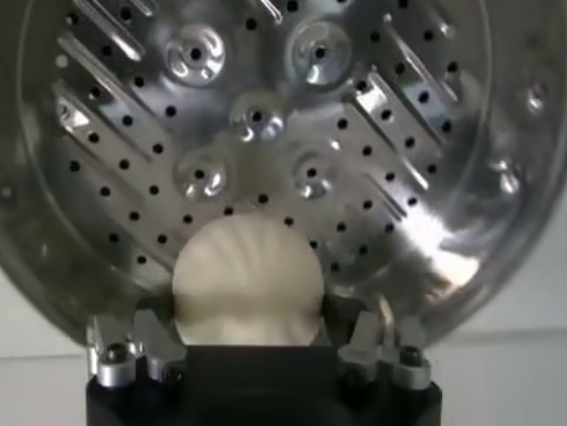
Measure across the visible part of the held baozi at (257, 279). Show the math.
Actual size ≈ 7.7 cm
Edge pixels: (172, 279), (323, 279)
Size in pixels = 323 − 172 = 151 px
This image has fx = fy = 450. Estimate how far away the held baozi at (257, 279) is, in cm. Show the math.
Distance = focal length × actual size / size in pixels = 450 × 7.7 / 151 = 22.9 cm
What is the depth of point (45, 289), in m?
0.235
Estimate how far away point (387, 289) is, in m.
0.291
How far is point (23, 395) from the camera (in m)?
0.471
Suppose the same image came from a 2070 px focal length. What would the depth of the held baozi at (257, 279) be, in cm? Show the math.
Distance = focal length × actual size / size in pixels = 2070 × 7.7 / 151 = 105.6 cm
